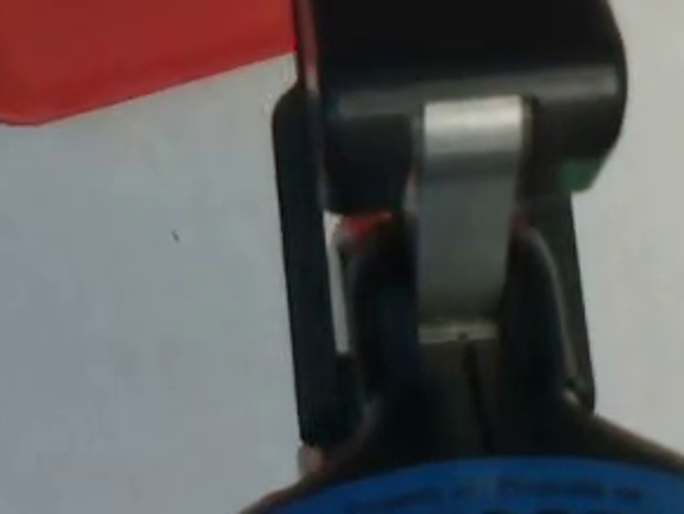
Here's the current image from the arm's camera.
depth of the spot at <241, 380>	622 mm
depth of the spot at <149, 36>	523 mm
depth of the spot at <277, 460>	649 mm
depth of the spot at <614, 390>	630 mm
